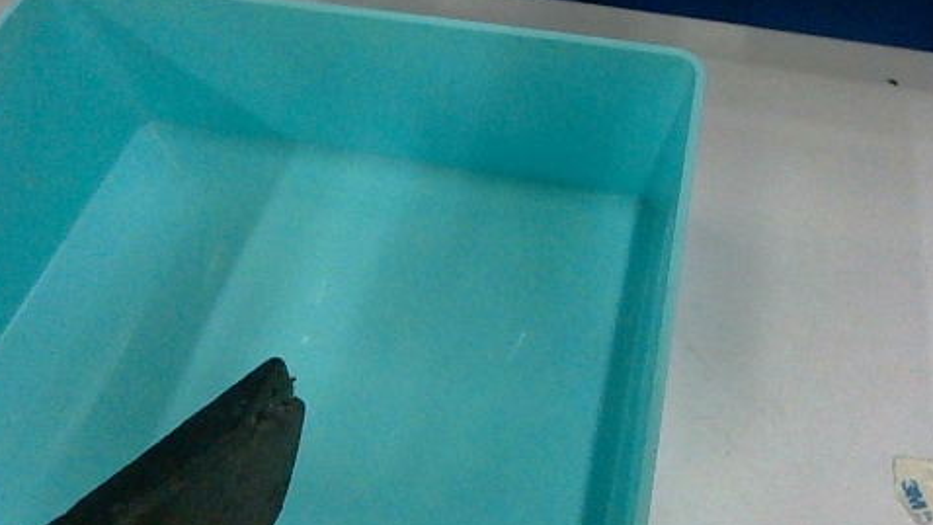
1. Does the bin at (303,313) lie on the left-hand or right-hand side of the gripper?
left
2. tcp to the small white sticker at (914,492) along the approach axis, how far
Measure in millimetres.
about 144mm
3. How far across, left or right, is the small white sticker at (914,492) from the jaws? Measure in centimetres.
right by 13.7cm
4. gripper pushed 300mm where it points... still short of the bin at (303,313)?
no
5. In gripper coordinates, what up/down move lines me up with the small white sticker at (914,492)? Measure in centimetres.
down by 19.0cm
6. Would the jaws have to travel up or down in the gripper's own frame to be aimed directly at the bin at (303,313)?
down
